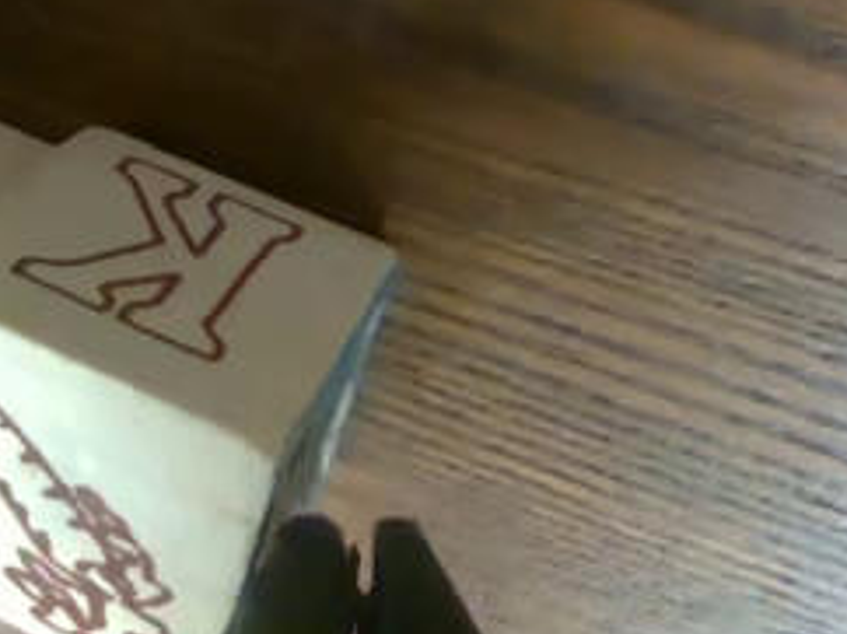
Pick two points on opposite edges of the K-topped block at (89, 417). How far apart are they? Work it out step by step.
Actual size ≈ 3.9 cm
Endpoints: (4, 618), (196, 171)
Size in the image = sqrt((196 - 4)^2 + (618 - 171)^2) = 486 px
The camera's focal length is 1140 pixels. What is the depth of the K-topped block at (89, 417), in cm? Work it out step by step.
Depth = focal length * actual size / size in the image = 1140 * 3.9 / 486 = 9.1 cm
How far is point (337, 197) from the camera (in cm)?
10.4
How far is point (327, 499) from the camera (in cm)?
11.7
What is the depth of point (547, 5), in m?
0.091
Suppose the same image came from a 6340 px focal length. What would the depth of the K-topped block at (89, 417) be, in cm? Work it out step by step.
Depth = focal length * actual size / size in the image = 6340 * 3.9 / 486 = 50.9 cm
